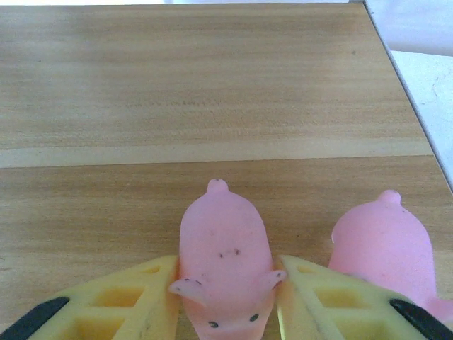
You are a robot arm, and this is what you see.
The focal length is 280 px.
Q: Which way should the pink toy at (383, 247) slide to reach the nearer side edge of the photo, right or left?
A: right
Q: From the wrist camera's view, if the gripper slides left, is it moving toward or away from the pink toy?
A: away from
